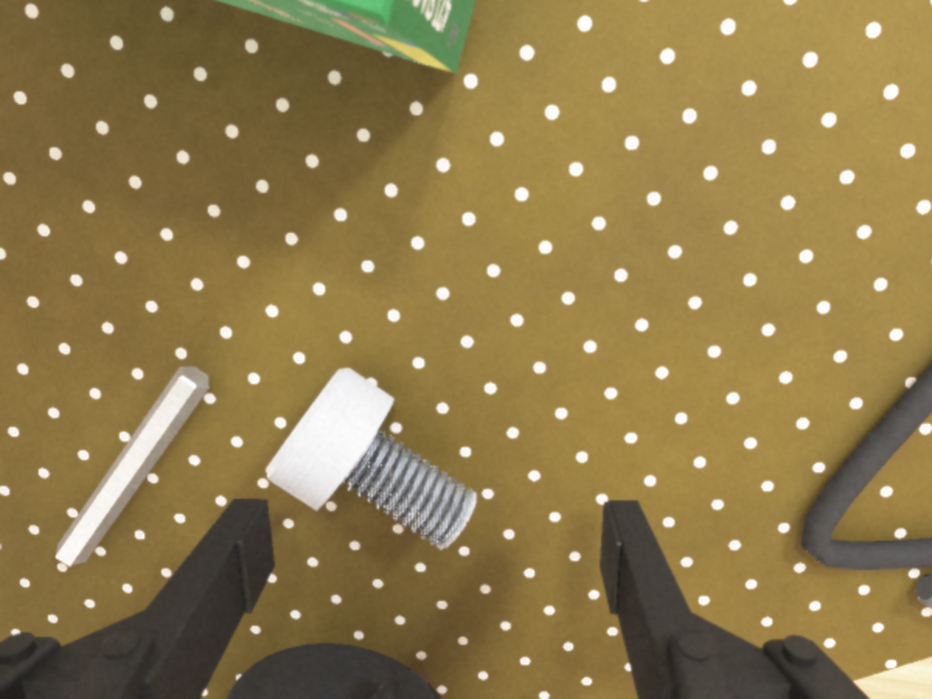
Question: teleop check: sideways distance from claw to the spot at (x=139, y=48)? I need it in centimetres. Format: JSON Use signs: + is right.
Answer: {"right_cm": -6.5}

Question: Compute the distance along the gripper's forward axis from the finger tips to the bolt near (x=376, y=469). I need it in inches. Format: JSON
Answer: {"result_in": 0.5}

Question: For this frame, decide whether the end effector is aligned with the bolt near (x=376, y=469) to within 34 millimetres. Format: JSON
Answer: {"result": true}

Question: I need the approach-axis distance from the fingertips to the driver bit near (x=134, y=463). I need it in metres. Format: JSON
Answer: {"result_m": 0.029}

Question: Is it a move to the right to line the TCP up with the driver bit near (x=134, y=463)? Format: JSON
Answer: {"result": false}

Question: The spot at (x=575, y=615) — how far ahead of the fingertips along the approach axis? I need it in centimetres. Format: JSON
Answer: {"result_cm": 3.1}

